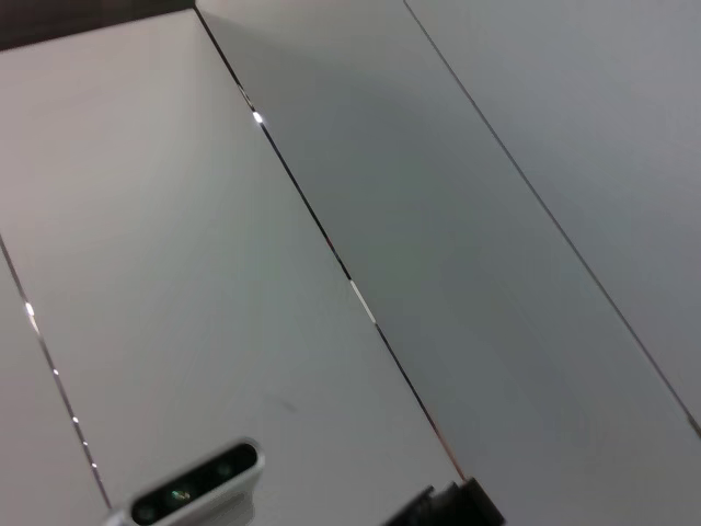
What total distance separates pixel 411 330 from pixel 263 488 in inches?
10.91

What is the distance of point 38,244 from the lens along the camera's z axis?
0.892 m

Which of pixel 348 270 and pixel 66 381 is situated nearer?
pixel 66 381

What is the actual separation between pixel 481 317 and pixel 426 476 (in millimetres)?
276

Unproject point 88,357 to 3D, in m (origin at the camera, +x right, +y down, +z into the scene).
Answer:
(-0.342, 0.118, 0.848)

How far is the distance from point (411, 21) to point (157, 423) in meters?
0.564

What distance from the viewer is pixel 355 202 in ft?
2.942

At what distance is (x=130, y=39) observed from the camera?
1058 mm

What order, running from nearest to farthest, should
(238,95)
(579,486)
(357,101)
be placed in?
(579,486)
(357,101)
(238,95)

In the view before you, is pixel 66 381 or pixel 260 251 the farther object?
pixel 260 251

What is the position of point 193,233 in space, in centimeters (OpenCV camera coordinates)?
(-23.8, -4.4, 95.9)

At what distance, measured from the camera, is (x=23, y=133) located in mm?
951

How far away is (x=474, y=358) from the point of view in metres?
0.796

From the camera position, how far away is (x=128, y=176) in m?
0.968

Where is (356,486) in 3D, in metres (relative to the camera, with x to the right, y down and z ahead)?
(-0.002, 0.290, 0.872)

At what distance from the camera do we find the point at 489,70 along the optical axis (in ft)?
2.009

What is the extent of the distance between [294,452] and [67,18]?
205.8cm

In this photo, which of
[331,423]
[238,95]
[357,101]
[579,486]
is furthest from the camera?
[238,95]

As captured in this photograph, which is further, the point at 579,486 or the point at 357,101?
the point at 357,101

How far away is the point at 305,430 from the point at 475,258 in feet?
1.127

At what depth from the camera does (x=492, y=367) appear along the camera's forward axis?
77.2 cm

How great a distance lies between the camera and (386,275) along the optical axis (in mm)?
901

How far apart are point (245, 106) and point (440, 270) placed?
46.9cm
